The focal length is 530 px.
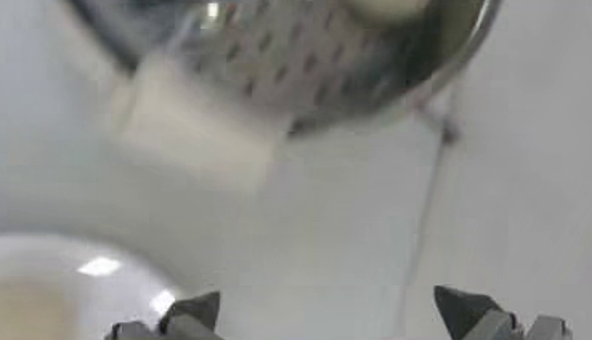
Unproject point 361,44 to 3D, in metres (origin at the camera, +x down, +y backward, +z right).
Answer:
(-0.089, -0.376, 0.047)

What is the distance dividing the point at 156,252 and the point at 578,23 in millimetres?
600

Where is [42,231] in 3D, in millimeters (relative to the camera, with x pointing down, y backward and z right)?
(48, -419, -198)

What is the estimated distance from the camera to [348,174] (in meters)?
0.546

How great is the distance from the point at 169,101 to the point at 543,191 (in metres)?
0.555

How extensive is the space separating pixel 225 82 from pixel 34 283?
0.218 meters

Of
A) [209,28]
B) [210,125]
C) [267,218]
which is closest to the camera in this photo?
[210,125]

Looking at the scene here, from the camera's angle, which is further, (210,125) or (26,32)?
(26,32)

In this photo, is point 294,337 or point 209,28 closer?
point 209,28

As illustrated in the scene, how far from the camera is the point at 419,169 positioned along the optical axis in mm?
587

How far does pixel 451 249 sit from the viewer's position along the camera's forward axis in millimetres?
599

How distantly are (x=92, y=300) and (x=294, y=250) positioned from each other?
188 mm

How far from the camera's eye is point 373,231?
55.9 centimetres

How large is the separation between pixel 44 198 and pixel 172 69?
0.217 meters

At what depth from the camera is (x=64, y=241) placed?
39.9 centimetres

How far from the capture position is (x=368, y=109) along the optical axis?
307mm

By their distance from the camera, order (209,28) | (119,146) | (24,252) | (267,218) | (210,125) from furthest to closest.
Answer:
(267,218) → (119,146) → (24,252) → (209,28) → (210,125)

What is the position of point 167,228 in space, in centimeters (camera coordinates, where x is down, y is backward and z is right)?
(5.1, -46.3, -11.1)

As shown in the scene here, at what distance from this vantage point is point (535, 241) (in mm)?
662

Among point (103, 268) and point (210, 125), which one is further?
point (103, 268)

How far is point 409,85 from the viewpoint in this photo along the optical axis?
0.325 metres

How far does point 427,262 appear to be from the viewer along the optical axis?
58.6cm

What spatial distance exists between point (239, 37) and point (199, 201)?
18.7cm
